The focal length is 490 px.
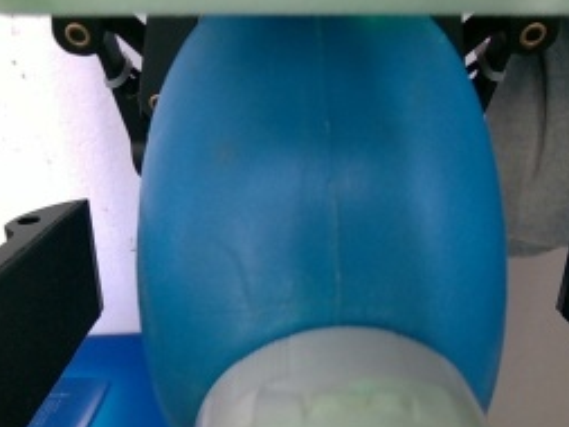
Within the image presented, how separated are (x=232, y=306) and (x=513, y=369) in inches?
50.65

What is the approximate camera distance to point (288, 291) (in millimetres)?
74

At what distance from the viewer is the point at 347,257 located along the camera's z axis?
2.93 inches

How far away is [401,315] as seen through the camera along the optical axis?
0.246 feet

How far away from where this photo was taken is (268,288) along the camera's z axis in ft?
0.24

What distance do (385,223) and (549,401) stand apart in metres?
1.40

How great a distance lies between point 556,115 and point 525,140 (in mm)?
29

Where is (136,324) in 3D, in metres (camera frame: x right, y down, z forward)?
(-0.101, 0.076, 0.333)

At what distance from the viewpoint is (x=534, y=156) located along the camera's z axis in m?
0.38

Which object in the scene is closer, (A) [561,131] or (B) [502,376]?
(A) [561,131]

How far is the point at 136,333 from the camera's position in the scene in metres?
0.34

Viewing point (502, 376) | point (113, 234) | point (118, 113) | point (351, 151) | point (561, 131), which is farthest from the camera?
point (502, 376)

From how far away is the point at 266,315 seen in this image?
7.4 centimetres

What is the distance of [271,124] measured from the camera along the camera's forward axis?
7.7 cm

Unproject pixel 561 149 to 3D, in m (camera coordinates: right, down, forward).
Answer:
(0.213, -0.049, 0.372)

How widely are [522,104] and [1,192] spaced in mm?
377

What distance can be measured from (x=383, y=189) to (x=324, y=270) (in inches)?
0.60

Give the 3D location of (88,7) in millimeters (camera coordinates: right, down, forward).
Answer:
(-20, -21, 50)

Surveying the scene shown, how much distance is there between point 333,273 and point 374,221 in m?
0.01

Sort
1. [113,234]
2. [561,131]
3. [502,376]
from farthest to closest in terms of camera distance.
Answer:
[502,376] > [561,131] > [113,234]

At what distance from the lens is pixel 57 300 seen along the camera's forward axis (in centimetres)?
8.4

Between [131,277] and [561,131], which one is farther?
[561,131]

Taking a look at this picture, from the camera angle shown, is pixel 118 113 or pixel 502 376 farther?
pixel 502 376
